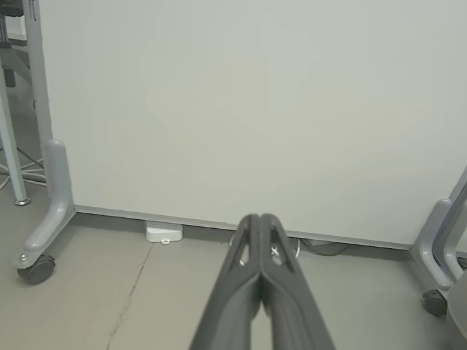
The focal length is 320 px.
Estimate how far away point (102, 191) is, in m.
0.751
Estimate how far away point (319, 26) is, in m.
0.593
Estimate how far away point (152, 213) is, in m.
0.793
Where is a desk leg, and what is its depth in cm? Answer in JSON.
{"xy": [12, 162], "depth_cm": 79.2}
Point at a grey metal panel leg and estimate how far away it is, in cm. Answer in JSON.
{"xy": [60, 209], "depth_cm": 72.8}
